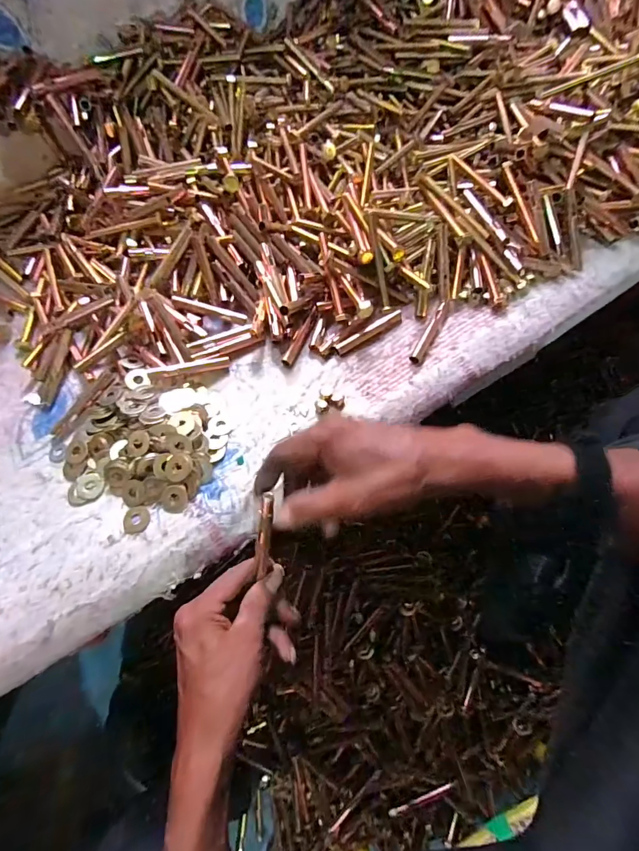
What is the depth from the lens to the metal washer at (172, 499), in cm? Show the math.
Edges: (159, 500), (189, 500)
True span across the view ≈ 2.8 cm
Apparent span = 189 − 159 = 30 px
Focal length ≈ 420 px
Distance from the camera = focal length × true span ÷ apparent span = 420 × 2.8 ÷ 30 = 39.2 cm
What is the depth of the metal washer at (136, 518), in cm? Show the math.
Edges: (136, 506), (136, 534)
True span across the view ≈ 2.6 cm
Apparent span = 534 − 506 = 28 px
Distance from the camera = focal length × true span ÷ apparent span = 420 × 2.6 ÷ 28 = 39.0 cm
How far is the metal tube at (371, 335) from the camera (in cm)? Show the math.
Edges: (336, 353), (401, 313)
True span across the view ≈ 8.4 cm
Apparent span = √((401 − 336)² + (353 − 313)²) = 76 px
Distance from the camera = focal length × true span ÷ apparent span = 420 × 8.4 ÷ 76 = 46.4 cm
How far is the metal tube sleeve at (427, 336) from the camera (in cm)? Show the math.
Edges: (448, 300), (412, 364)
True span across the view ≈ 7.9 cm
Apparent span = √((448 − 412)² + (364 − 300)²) = 73 px
Distance from the camera = focal length × true span ÷ apparent span = 420 × 7.9 ÷ 73 = 45.5 cm
